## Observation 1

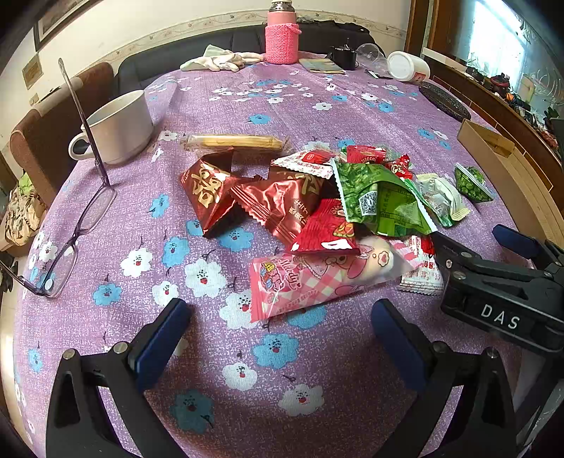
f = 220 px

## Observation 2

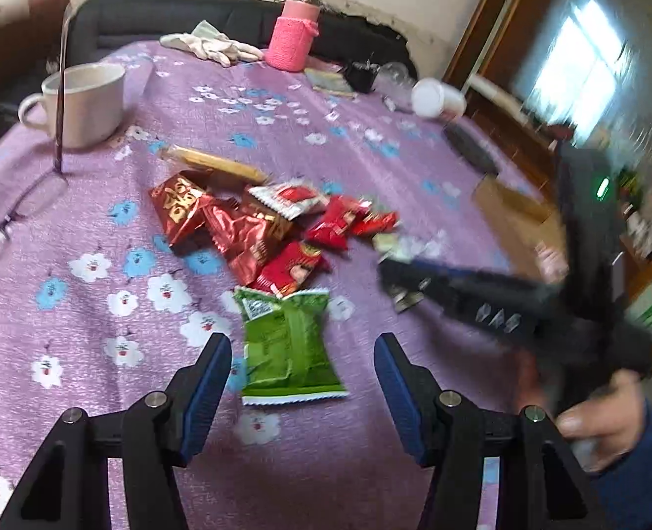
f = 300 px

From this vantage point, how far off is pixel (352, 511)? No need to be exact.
0.11 meters
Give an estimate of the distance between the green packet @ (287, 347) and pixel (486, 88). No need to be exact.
1.54 meters
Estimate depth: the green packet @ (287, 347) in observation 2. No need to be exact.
0.14 meters
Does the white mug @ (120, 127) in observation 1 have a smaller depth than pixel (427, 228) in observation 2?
yes
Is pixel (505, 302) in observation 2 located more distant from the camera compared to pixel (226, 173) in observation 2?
no
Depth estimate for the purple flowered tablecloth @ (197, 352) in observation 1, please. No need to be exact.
0.10 meters
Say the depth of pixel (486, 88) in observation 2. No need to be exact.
1.13 meters
